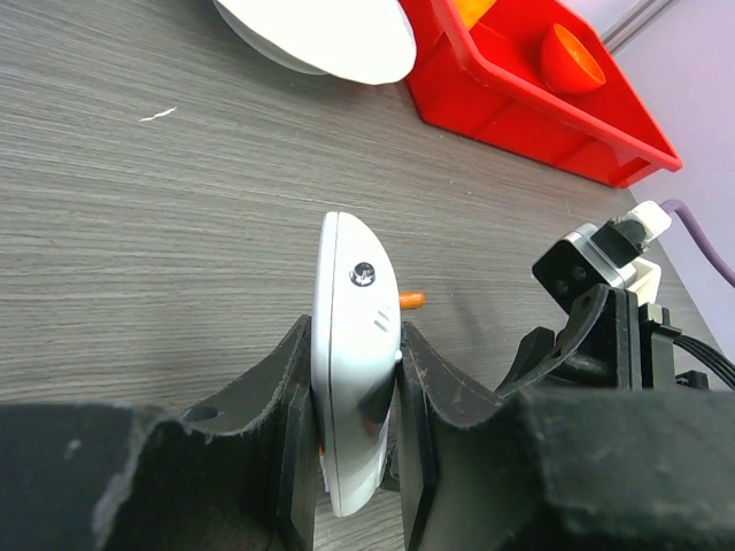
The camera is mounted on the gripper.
<question>Is the distance from the camera to the point at (410, 522) smaller than the distance from the camera to the point at (105, 372)? Answer yes or no.</question>
<answer>yes</answer>
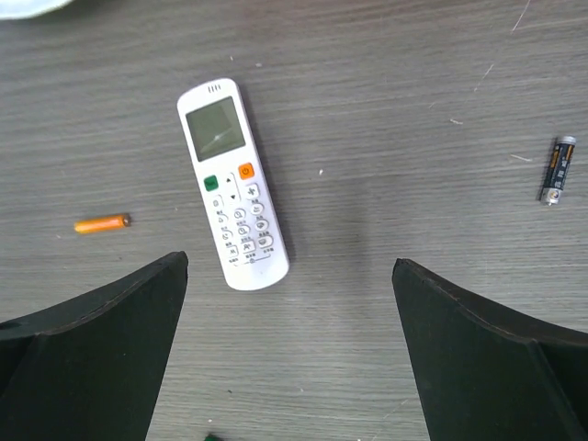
<question>Is the distance from the camera to the point at (39, 127) smaller than the distance from the camera to the point at (494, 137)? Answer yes or no.</question>
<answer>no</answer>
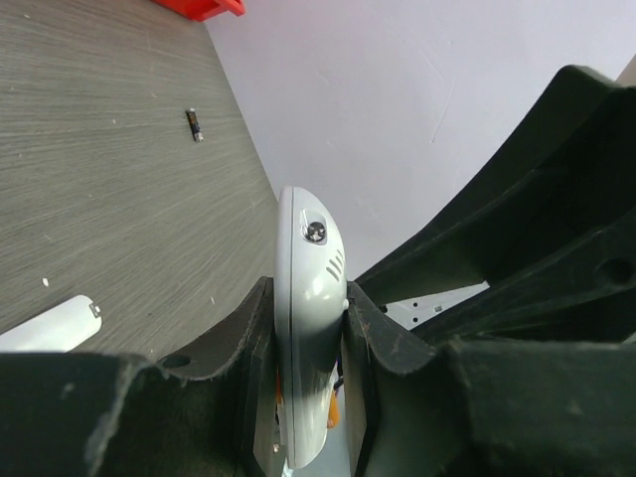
<question>Is the distance from the camera to the point at (447, 222) smaller than the distance from the camera to the point at (474, 18)? Answer yes or no.</question>
<answer>yes</answer>
